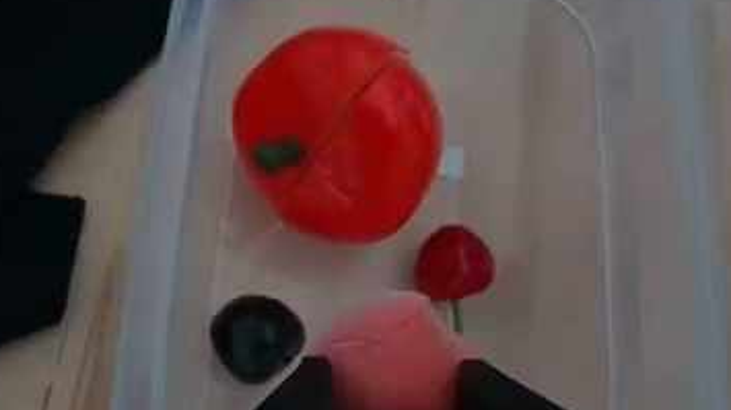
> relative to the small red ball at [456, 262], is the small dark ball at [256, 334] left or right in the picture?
left
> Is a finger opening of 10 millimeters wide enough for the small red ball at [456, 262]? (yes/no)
no
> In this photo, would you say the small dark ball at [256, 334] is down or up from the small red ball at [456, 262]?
down
